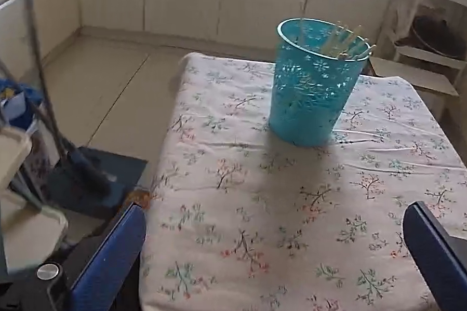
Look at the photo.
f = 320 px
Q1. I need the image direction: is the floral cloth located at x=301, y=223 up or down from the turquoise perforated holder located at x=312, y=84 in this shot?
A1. down

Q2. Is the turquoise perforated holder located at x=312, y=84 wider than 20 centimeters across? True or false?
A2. false

